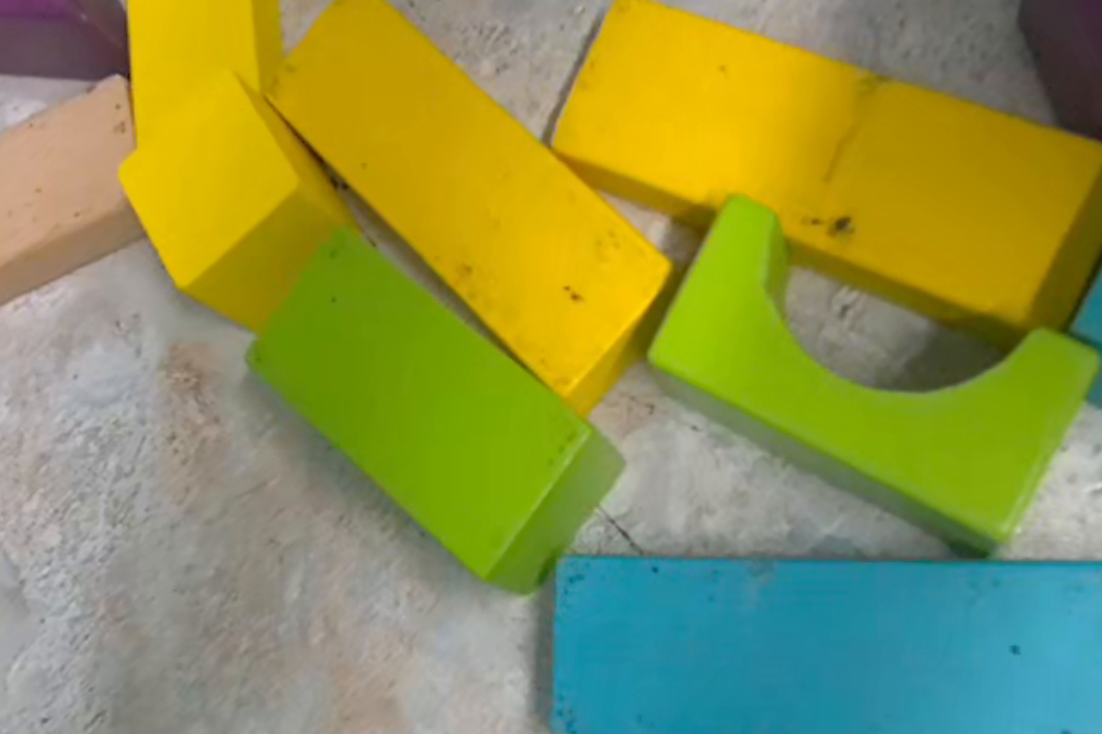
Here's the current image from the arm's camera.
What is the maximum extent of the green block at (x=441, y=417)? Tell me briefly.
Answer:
At its longest, the green block at (x=441, y=417) measures roughly 6.4 centimetres.
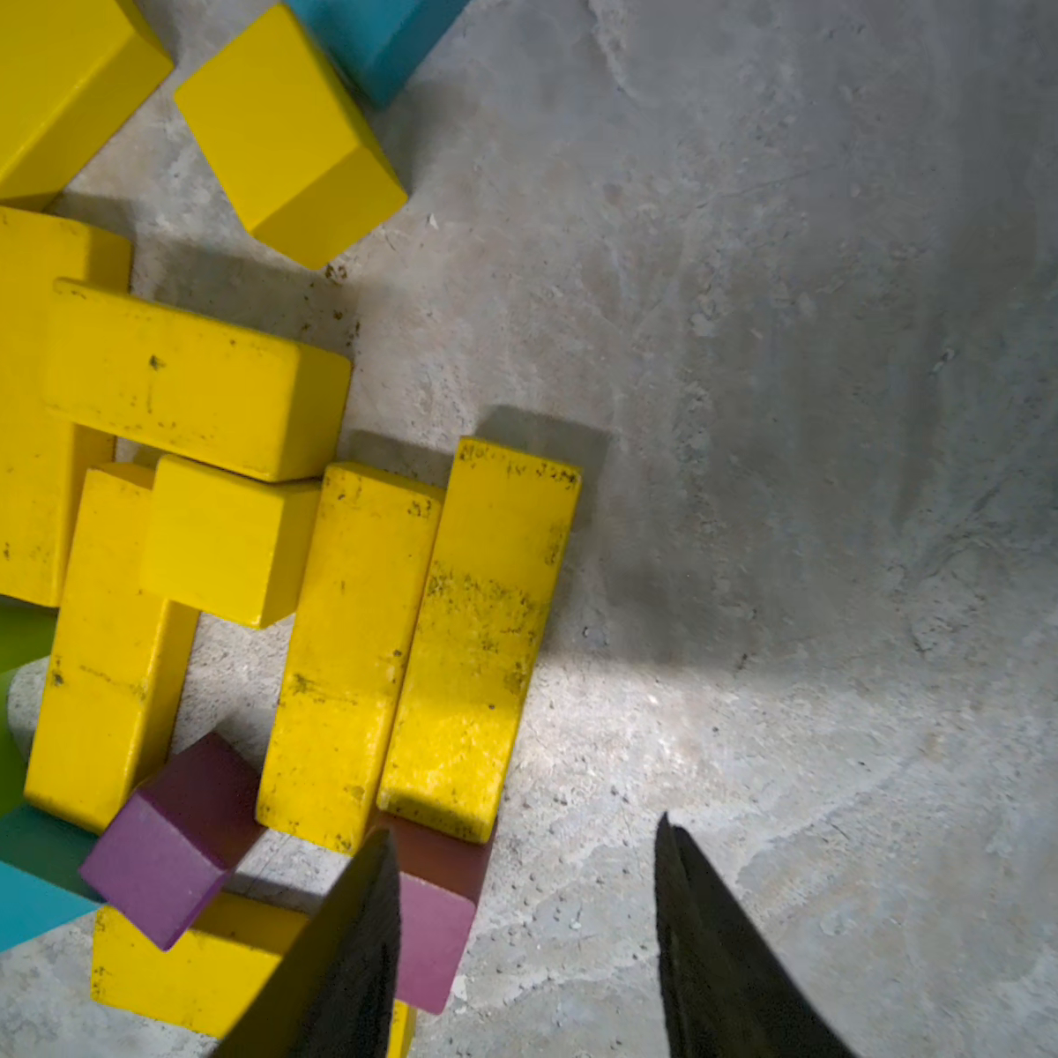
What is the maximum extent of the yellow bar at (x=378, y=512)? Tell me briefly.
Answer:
At its longest, the yellow bar at (x=378, y=512) measures roughly 9.2 centimetres.
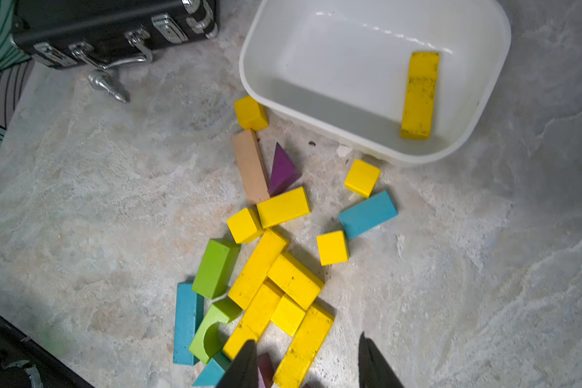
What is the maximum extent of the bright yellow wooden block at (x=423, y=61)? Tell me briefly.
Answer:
At its longest, the bright yellow wooden block at (x=423, y=61) measures roughly 9.3 centimetres.
